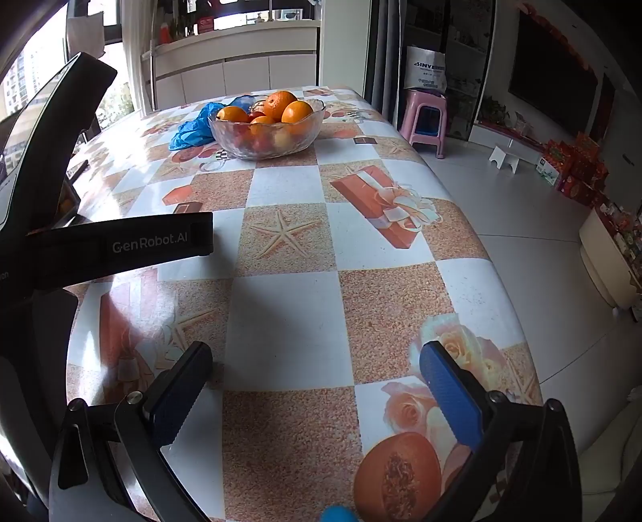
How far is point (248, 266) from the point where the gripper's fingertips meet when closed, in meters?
0.06

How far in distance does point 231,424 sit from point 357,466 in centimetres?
5.9

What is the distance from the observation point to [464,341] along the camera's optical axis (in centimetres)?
11.2

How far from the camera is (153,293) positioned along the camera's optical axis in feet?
0.44

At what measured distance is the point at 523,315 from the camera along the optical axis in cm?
73.5

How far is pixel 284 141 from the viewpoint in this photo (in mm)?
208

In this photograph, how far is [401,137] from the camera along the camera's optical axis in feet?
0.91

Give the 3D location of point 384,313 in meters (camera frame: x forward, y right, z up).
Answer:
(0.127, 0.037, -0.021)

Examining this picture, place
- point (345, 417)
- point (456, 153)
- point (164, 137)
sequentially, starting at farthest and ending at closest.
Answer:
point (456, 153) > point (164, 137) > point (345, 417)

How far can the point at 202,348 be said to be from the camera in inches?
3.89

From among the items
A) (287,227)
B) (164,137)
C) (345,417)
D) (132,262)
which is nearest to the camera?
(132,262)

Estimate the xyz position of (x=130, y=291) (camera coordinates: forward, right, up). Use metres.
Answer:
(0.133, -0.125, -0.011)

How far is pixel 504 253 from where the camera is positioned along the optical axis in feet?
3.07

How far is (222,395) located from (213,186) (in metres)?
0.18

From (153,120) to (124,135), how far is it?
0.08m

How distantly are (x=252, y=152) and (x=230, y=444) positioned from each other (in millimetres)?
234

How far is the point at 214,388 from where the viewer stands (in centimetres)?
10.3

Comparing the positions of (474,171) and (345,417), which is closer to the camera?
(345,417)

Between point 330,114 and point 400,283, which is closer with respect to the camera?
point 400,283

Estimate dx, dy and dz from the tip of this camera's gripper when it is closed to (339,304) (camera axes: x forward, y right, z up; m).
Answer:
(0.002, 0.012, 0.020)

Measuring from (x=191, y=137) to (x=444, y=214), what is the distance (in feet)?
1.01

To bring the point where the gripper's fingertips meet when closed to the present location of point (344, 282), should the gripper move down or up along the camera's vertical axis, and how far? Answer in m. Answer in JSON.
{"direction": "up", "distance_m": 0.032}

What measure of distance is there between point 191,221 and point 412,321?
11.9cm

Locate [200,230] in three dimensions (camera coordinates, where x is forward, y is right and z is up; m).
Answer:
(0.100, -0.050, 0.019)

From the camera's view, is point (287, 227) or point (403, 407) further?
point (287, 227)

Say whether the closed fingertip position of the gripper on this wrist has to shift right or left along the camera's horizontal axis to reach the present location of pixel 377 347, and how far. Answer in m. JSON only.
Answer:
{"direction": "right", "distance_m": 0.030}

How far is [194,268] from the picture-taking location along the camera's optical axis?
146 mm
